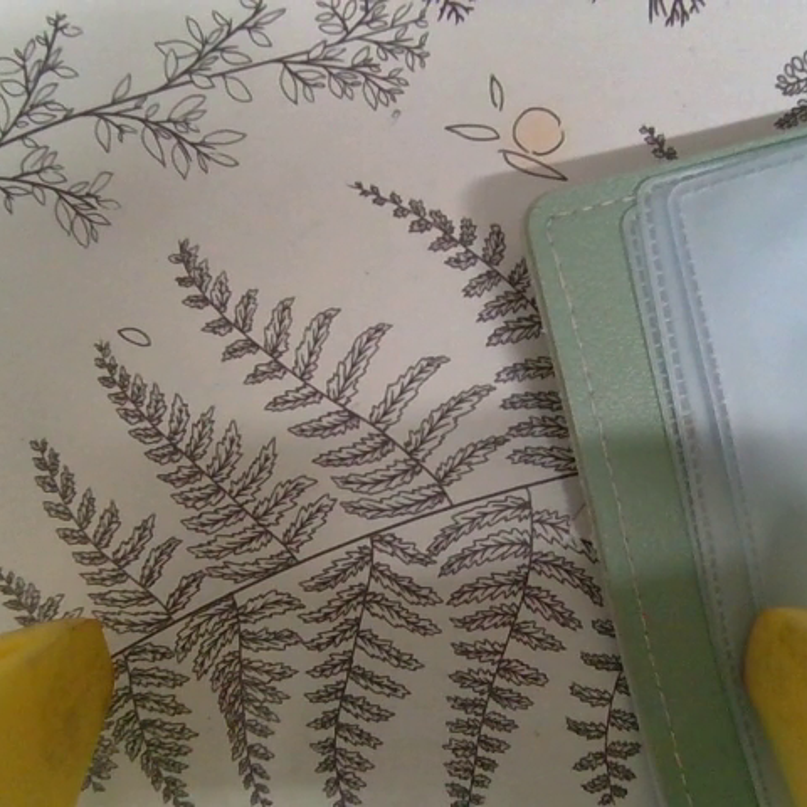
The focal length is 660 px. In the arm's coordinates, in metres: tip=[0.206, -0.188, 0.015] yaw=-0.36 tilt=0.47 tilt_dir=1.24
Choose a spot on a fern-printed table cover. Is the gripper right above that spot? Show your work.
Fern-printed table cover: at (217, 394)
Going straight down, the gripper lands at: (432, 633)
Gap right in the image: about -0.032 m
Gap up in the image: about 0.036 m
Image right, in the arm's axes = (cos(yaw), sin(yaw)) = (cos(-0.36), sin(-0.36)) = (0.936, -0.352)
Image up, in the arm's axes = (-sin(yaw), cos(yaw)) = (0.352, 0.936)
Move = gap right * image right + gap up * image up = -0.032 * (0.936, -0.352) + 0.036 * (0.352, 0.936) = (-0.017, 0.045) m
Target = tip + move = (0.206, -0.188) + (-0.017, 0.045) = (0.189, -0.143) m
Distance to move = sqrt((-0.017)^2 + 0.045^2) = 0.048 m
Lined up (within 0.02 m)? 0.048 >= 0.02, so no
